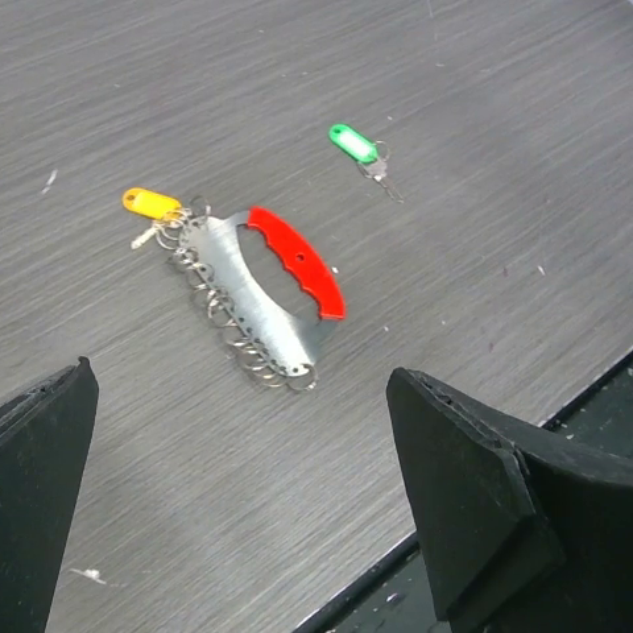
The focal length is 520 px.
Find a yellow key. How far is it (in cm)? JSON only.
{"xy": [145, 203], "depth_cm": 41.2}
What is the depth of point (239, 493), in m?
0.350
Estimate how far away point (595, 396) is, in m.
0.412
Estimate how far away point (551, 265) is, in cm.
44.8
